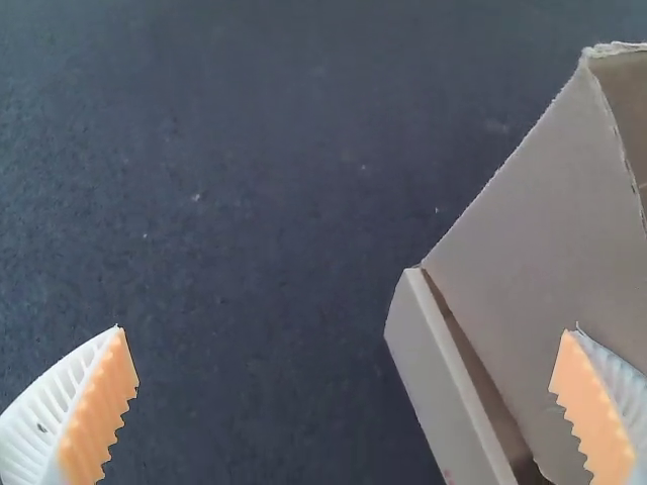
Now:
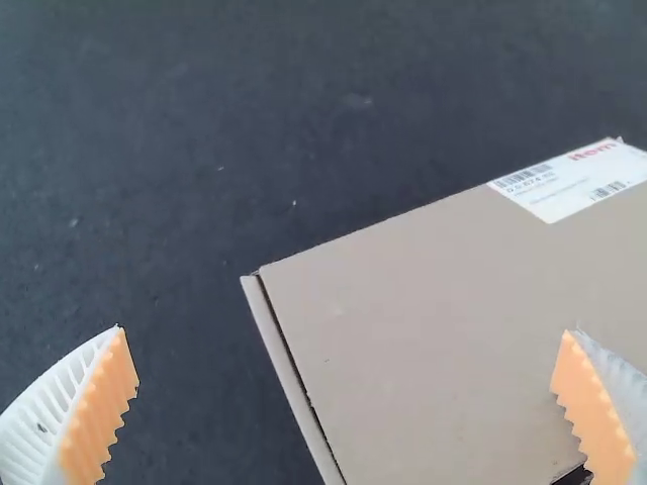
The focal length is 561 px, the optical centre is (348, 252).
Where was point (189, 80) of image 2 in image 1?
[332, 82]
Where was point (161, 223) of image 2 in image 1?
[298, 211]
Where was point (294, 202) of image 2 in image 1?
[436, 209]
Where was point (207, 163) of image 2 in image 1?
[350, 161]
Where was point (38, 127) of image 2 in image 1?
[162, 101]
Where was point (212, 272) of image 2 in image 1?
[350, 264]
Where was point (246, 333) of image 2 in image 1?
[380, 329]
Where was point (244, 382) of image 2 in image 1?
[373, 378]
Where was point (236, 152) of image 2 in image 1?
[379, 155]
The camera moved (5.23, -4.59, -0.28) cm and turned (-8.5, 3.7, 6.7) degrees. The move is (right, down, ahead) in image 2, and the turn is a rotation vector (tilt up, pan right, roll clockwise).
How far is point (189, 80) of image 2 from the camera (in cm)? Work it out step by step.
Same point in image 1: (332, 82)
Lens distortion: too large to triangulate
Depth by eye ≈ 32.3 cm
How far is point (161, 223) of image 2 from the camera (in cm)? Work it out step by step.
Same point in image 1: (298, 211)
Lens distortion: too large to triangulate
Depth by eye ≈ 29.4 cm
